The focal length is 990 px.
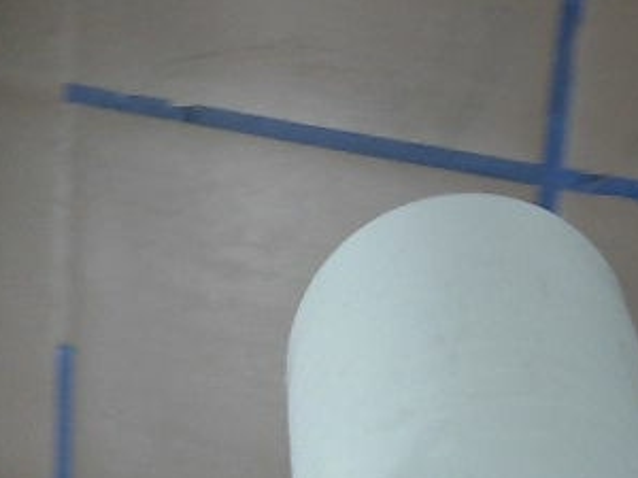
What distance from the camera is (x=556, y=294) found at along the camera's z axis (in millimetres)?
160

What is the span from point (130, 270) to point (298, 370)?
361 mm

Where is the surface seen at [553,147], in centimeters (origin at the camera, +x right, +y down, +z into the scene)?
(10.3, -4.0, 42.8)

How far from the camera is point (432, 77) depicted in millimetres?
444

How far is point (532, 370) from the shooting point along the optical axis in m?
0.142

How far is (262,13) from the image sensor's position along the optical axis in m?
0.470

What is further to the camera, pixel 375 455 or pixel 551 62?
pixel 551 62

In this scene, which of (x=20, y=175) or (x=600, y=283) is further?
(x=20, y=175)

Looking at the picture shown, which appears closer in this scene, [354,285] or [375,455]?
[375,455]

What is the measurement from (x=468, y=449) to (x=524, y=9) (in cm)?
32.5

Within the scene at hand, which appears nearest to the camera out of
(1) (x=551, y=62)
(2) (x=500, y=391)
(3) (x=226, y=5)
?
(2) (x=500, y=391)

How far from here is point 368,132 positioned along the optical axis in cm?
46.1

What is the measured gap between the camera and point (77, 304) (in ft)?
1.787

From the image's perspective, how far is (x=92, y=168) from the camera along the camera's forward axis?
1.719ft

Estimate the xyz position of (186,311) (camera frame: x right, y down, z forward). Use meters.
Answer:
(-0.068, 0.037, 0.519)

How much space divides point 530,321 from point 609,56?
0.289 m

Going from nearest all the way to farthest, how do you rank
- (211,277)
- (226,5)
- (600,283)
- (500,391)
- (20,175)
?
(500,391) → (600,283) → (226,5) → (211,277) → (20,175)

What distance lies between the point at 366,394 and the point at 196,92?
36.0 centimetres

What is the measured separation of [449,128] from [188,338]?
17.9 cm

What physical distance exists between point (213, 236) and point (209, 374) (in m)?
0.074

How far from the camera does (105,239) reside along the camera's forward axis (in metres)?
0.530

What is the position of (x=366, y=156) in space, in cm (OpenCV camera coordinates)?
(2.2, -3.9, 46.4)

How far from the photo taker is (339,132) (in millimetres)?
466
